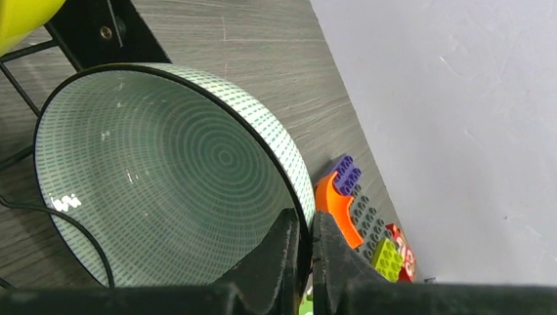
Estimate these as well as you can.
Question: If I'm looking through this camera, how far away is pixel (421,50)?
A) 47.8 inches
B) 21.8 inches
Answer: B

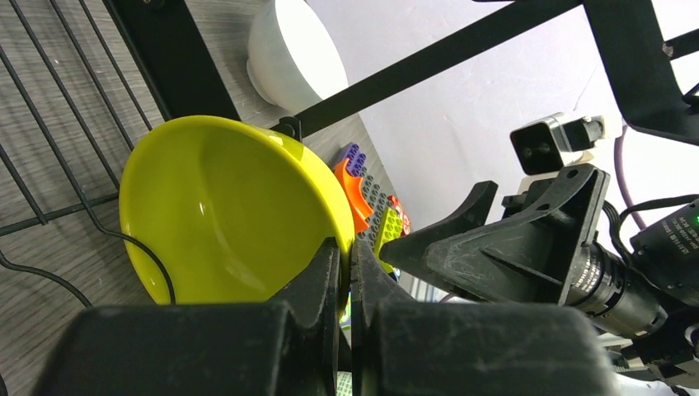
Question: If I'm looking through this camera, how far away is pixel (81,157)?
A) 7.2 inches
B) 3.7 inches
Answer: A

